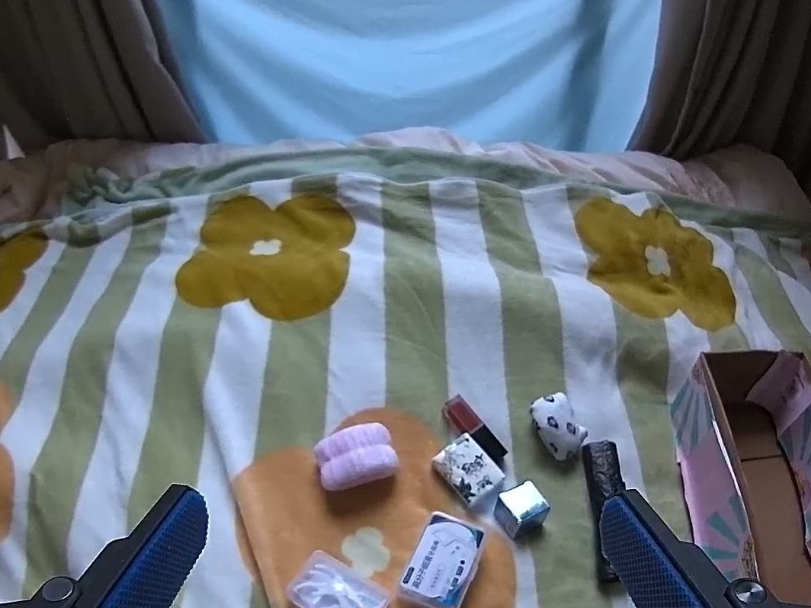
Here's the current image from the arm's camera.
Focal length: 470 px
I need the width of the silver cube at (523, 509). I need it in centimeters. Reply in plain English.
The width across the silver cube at (523, 509) works out to 5.1 centimeters.

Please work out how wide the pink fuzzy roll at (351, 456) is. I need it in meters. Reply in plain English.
The pink fuzzy roll at (351, 456) has a width of 0.078 meters.

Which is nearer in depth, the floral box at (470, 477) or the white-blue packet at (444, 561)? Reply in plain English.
Comparing how far the floral box at (470, 477) and the white-blue packet at (444, 561) are from the camera, the nearer is the white-blue packet.

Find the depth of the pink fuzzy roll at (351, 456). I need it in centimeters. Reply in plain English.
From the lens, the pink fuzzy roll at (351, 456) is about 45.2 centimeters away.

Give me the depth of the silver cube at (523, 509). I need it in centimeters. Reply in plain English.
The range from the camera to the silver cube at (523, 509) is 42.7 centimeters.

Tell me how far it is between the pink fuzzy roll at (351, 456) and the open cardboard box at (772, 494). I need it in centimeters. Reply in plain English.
A string stretched from the pink fuzzy roll at (351, 456) to the open cardboard box at (772, 494) would measure 49.9 centimeters.

